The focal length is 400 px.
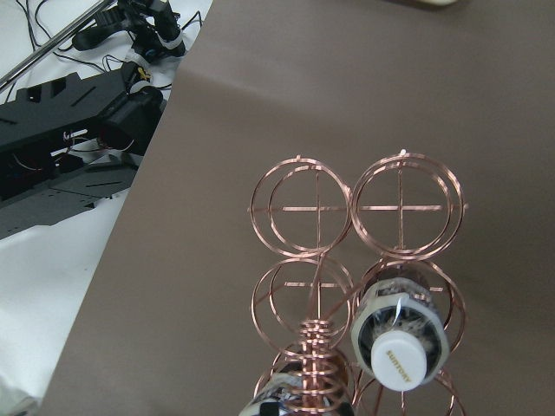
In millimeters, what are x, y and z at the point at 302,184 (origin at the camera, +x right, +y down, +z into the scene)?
(33, -35, 540)

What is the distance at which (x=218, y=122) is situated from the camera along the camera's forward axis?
576 mm

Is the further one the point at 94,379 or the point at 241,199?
the point at 94,379

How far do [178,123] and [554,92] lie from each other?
47.9 cm

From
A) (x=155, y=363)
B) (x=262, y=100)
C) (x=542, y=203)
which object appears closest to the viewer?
(x=542, y=203)

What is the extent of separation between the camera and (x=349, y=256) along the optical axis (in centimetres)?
52.6

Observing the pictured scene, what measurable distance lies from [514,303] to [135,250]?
0.531 m

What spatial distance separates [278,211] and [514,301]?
305 mm

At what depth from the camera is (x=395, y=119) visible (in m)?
0.496

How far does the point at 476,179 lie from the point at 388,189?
3.96 inches

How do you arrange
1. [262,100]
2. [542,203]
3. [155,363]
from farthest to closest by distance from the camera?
1. [155,363]
2. [262,100]
3. [542,203]

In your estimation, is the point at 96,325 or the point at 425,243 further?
the point at 96,325

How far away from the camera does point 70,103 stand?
617 mm

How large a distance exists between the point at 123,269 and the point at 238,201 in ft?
0.770

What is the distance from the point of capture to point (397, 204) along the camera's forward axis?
19.80 inches

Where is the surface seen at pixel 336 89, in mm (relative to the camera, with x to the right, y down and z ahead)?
(75, -155, 518)

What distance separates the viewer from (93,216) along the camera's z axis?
77.8 cm

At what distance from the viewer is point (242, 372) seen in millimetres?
589

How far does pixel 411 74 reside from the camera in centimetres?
48.7

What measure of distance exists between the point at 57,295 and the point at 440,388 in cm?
72.5

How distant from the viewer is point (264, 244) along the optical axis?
564 mm

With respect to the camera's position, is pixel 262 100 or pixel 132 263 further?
pixel 132 263

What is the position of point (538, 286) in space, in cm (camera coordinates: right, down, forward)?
(29.6, 8.7, 45.7)
